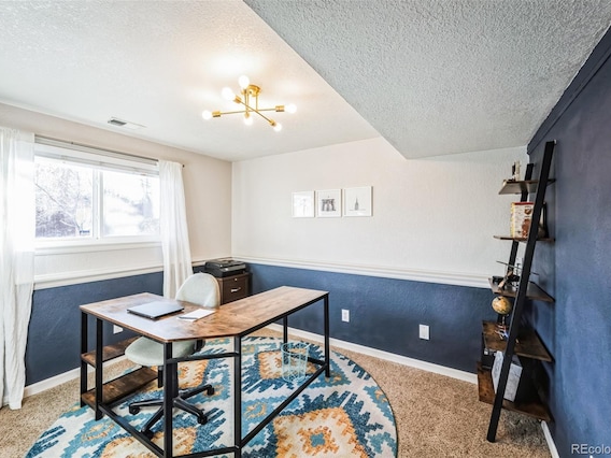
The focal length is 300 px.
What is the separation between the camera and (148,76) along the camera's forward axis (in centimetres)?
190

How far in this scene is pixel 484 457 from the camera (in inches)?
71.0

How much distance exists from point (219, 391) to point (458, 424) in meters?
1.77

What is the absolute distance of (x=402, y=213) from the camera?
3.07m

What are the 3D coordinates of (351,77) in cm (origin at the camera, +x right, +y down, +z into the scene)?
(22, -74, 146)

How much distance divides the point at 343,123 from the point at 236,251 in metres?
2.48

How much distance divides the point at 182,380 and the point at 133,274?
1230mm

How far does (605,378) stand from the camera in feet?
3.95

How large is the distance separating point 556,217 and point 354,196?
183 centimetres

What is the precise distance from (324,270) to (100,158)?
2.60 m

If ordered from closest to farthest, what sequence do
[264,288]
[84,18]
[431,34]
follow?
[431,34], [84,18], [264,288]

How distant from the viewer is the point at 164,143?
3.37 metres

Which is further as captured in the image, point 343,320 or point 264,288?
point 264,288

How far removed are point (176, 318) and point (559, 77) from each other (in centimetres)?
245

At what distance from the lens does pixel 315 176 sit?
3622mm

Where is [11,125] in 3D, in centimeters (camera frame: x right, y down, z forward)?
(-235, -83, 230)

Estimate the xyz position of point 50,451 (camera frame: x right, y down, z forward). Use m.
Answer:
(-1.56, 1.36, 1.77)

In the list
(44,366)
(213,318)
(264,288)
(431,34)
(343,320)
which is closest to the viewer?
(431,34)

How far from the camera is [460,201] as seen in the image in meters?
2.78

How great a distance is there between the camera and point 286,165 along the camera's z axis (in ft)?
12.6

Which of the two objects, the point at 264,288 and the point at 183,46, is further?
the point at 264,288

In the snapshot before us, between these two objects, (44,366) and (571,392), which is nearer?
(571,392)

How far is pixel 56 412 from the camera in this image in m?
2.12
